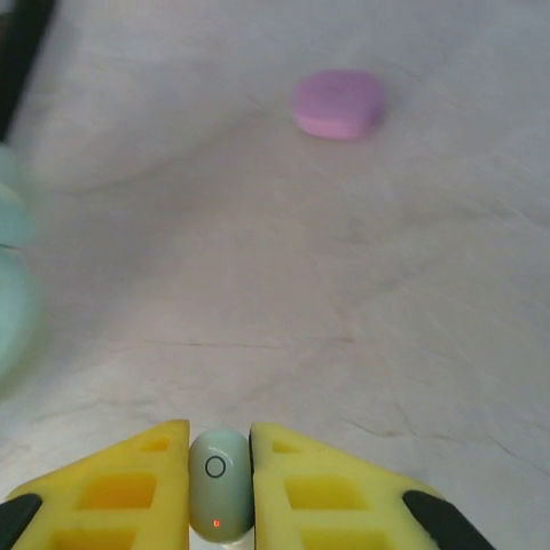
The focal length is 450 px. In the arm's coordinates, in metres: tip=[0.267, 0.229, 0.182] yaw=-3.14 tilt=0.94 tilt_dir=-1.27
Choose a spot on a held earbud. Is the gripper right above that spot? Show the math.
Held earbud: at (219, 493)
Where the gripper would land: (220, 446)
Offset right in the image ≈ 0.004 m
Offset up in the image ≈ -0.009 m
Image right, in the arm's axes = (cos(yaw), sin(yaw)) = (cos(-3.14), sin(-3.14)) = (-1.000, -0.002)
Image up, in the arm's axes = (-sin(yaw), cos(yaw)) = (0.002, -1.000)
Move = offset right · image right + offset up · image up = 0.004 · (-1.000, -0.002) + (-0.009) · (0.002, -1.000) = (-0.004, 0.009) m
Goal = tip + move = (0.267, 0.229) + (-0.004, 0.009) = (0.263, 0.238) m
Distance to move = √((-0.004)² + 0.009²) = 0.010 m
Lined up (within 0.02 m)? 0.010 < 0.02, so yes
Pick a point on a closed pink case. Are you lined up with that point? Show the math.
Closed pink case: at (339, 103)
Where the gripper would land: (220, 446)
Offset right in the image ≈ 0.028 m
Offset up in the image ≈ 0.210 m
Image right, in the arm's axes = (cos(yaw), sin(yaw)) = (cos(-3.14), sin(-3.14)) = (-1.000, -0.002)
Image up, in the arm's axes = (-sin(yaw), cos(yaw)) = (0.002, -1.000)
Move = offset right · image right + offset up · image up = 0.028 · (-1.000, -0.002) + 0.210 · (0.002, -1.000) = (-0.028, -0.210) m
Goal = tip + move = (0.267, 0.229) + (-0.028, -0.210) = (0.239, 0.019) m
Distance to move = √((-0.028)² + (-0.210)²) = 0.212 m
Lined up (within 0.02 m)? 0.212 ≥ 0.02, so no
